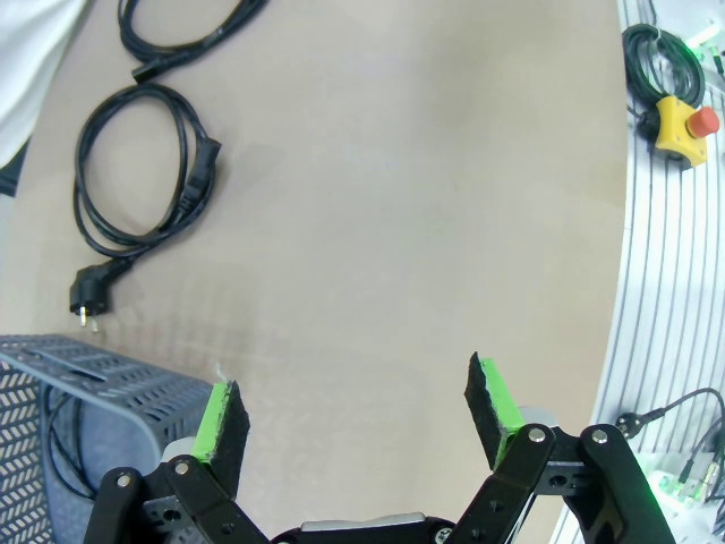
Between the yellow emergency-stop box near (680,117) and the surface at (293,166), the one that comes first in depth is the surface at (293,166).
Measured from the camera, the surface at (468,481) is 30cm away.
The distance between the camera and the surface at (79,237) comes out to 32cm.
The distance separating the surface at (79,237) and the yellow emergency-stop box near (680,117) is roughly 71cm.
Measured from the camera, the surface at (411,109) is 32cm away.
